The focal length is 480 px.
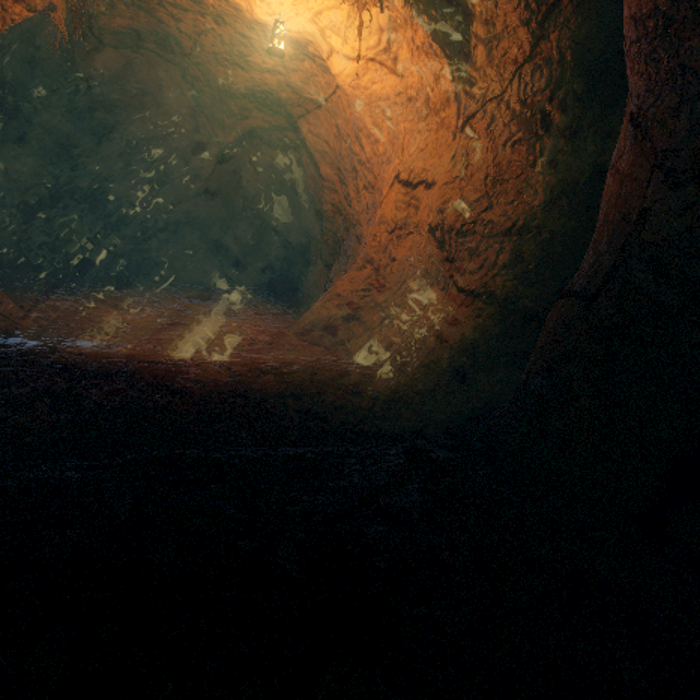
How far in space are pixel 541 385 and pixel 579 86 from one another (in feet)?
8.86

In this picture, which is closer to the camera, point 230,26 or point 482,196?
point 482,196

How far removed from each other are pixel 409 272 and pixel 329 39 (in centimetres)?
376

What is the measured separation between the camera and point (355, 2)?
5652mm

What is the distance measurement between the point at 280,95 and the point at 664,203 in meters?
7.67

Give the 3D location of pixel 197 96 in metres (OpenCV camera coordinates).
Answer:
(-3.01, -5.08, 9.55)

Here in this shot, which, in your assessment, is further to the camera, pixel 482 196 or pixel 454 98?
pixel 454 98

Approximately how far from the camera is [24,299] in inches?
252

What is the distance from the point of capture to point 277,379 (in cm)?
417

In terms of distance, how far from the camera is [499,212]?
14.7ft

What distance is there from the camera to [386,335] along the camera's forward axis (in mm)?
5883

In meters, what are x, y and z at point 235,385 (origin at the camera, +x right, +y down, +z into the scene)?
(-0.88, 0.26, 3.93)

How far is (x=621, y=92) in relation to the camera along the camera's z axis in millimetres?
3806

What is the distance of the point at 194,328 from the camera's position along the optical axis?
6.51 metres

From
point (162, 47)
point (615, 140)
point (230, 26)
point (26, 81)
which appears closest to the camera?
point (615, 140)

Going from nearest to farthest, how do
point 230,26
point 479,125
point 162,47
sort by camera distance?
1. point 479,125
2. point 230,26
3. point 162,47

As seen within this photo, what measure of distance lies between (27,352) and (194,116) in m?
7.48

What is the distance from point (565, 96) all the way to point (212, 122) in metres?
7.91

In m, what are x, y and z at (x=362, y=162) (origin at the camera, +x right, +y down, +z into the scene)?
(0.24, -3.25, 8.09)

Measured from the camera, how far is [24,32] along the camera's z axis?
888cm

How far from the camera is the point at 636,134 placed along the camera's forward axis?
3.23m

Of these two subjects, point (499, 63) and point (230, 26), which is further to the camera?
point (230, 26)

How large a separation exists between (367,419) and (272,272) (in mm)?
8595
